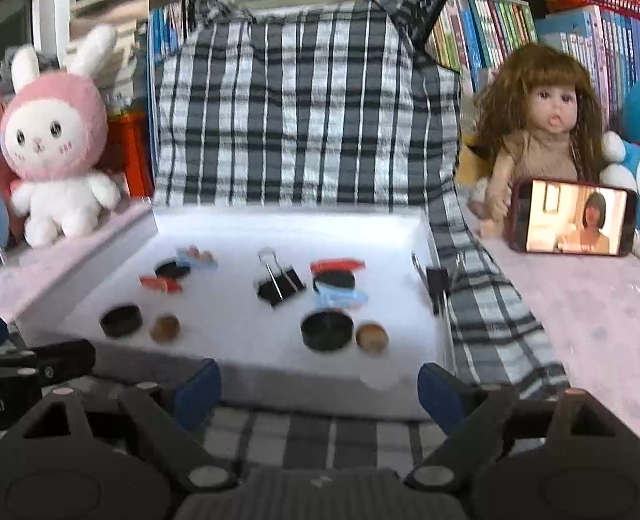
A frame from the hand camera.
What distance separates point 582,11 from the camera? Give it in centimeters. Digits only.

39

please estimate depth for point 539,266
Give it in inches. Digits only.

13

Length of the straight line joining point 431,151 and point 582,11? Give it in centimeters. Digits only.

36

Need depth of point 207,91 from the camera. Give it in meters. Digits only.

0.46

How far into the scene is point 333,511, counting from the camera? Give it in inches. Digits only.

2

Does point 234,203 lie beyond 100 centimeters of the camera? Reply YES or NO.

NO

